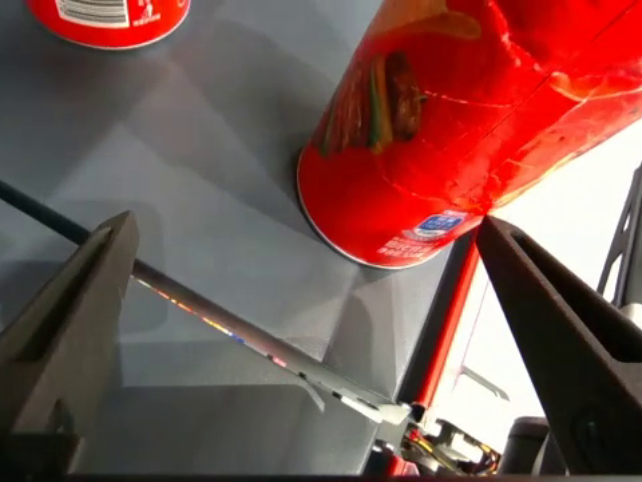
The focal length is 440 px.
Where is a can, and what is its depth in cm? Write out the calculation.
Position in the image: (104, 24)
Opposite edges: (43, 24), (178, 24)
Span in pixels = 178 − 43 = 135 px
True span ≈ 5.3 cm
Depth = focal length × true span ÷ span in pixels = 440 × 5.3 ÷ 135 = 17.3 cm
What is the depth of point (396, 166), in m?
0.119
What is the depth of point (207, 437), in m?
0.137
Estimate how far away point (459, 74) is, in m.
0.092
